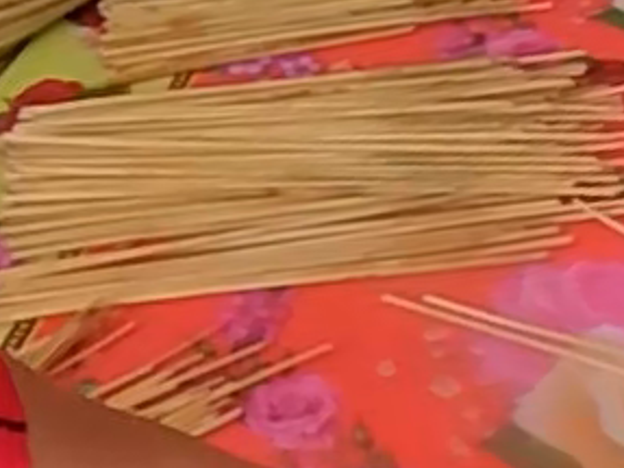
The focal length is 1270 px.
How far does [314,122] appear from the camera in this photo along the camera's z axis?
134.5 cm

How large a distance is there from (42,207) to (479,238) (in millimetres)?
439

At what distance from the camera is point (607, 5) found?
5.202 feet

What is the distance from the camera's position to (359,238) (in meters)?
1.263

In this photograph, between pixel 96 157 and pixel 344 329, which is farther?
pixel 96 157

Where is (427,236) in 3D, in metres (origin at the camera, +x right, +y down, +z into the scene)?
(0.115, 0.002, 1.261)

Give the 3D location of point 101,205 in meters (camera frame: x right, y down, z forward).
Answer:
(-0.211, -0.028, 1.289)

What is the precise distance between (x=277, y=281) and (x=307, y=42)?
39.8cm

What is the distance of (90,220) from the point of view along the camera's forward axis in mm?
1284

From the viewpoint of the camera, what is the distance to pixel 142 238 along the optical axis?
4.175 ft

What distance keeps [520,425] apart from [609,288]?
0.637 ft

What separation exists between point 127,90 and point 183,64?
0.300ft

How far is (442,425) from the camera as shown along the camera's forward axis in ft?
3.553

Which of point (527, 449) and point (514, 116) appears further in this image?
point (514, 116)

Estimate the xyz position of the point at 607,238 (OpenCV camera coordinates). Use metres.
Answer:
(0.294, 0.004, 1.252)

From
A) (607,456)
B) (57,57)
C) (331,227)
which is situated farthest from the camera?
(57,57)

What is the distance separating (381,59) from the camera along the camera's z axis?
149.9cm

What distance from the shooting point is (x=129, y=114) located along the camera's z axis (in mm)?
1366

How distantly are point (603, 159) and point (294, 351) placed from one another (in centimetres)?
40.6

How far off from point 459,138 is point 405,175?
0.076 meters

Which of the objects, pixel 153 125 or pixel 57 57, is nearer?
pixel 153 125

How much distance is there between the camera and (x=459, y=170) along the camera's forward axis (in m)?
1.305

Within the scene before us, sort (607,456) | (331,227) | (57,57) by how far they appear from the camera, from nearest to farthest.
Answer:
(607,456) → (331,227) → (57,57)
